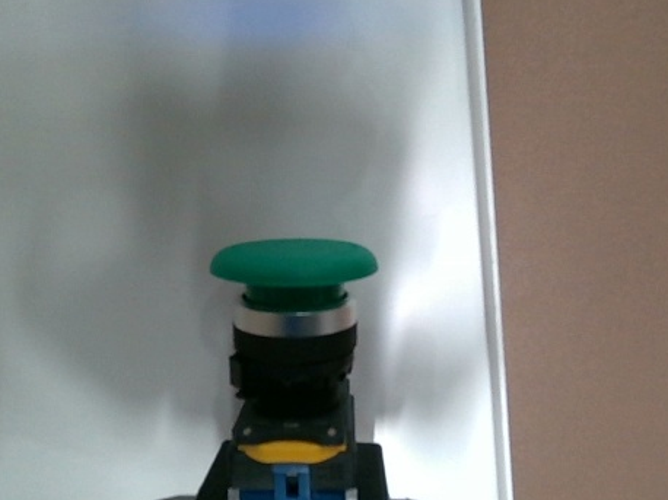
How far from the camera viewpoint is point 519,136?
0.702ft

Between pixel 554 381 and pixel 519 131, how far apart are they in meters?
0.10

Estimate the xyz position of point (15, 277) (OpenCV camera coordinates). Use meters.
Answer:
(-0.118, 0.010, 0.208)

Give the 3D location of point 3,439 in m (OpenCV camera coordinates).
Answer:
(-0.128, 0.073, 0.215)

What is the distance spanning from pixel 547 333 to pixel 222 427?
0.13 meters

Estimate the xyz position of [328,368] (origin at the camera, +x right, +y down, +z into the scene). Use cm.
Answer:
(-0.1, 2.9, 13.5)

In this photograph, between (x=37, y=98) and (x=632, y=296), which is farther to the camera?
(x=632, y=296)

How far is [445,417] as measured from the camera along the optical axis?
216 mm

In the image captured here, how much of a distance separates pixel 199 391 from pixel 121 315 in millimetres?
40

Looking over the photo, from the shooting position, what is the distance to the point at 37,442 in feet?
0.71

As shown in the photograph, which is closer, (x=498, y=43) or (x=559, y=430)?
(x=498, y=43)

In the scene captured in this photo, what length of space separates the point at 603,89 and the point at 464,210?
0.07m

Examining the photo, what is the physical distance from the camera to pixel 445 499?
219 millimetres

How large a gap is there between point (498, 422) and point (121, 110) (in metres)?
0.18

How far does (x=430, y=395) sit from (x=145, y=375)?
10.9 cm

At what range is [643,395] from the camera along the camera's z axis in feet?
0.75

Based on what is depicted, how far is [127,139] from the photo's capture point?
0.20 m

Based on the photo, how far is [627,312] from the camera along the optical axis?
0.23m

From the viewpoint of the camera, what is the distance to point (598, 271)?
22.2 cm

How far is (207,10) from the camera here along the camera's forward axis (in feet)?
0.65
